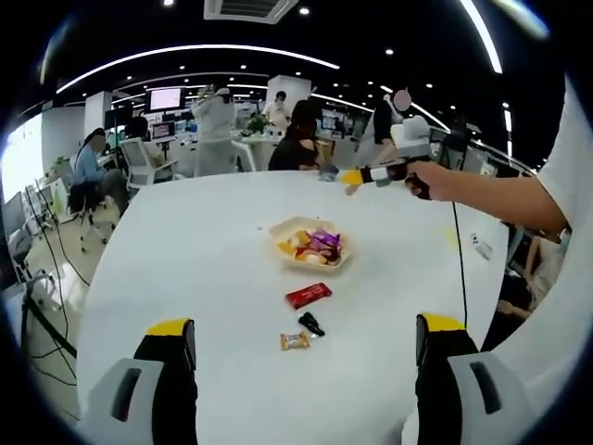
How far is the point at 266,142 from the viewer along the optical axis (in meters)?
2.652

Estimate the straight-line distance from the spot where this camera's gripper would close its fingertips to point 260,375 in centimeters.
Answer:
18.5

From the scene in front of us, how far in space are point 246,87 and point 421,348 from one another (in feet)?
22.566

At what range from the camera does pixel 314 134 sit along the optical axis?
1.164 metres

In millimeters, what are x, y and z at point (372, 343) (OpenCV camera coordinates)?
(118, 192, 270)

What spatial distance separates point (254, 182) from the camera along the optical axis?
0.892 metres

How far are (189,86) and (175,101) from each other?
4178 millimetres

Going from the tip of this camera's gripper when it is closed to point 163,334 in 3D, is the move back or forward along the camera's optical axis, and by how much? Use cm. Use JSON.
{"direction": "back", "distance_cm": 5.6}

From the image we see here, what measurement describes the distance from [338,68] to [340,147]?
2.100 metres

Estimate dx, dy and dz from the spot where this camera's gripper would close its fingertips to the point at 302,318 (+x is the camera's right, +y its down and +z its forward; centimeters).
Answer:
(0.3, 10.0, 17.7)

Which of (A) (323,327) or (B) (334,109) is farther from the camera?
(B) (334,109)

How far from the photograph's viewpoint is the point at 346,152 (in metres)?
4.645

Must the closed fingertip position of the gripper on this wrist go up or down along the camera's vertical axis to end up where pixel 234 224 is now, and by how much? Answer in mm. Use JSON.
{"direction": "up", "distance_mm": 58}

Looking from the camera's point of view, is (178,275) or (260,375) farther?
(178,275)

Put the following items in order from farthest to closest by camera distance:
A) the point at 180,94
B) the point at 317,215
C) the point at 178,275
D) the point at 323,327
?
the point at 180,94 > the point at 317,215 > the point at 178,275 > the point at 323,327

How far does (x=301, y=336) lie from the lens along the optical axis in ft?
0.886

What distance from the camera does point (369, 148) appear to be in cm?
143.1

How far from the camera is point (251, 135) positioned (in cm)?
291.9

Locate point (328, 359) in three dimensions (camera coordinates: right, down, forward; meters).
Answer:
(0.040, 0.197, 0.246)

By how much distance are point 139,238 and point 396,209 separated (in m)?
0.963

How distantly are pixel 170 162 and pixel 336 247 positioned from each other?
172.7cm

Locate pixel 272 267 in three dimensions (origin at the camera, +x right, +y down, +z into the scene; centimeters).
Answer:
(-6.3, 8.6, 41.4)

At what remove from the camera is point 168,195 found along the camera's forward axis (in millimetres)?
680

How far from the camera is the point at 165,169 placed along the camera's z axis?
55.11 inches

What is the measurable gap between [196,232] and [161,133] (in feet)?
8.215

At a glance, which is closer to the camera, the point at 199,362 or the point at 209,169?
the point at 199,362

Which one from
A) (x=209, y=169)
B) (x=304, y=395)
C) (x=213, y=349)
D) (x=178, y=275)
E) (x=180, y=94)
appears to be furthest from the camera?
(x=180, y=94)
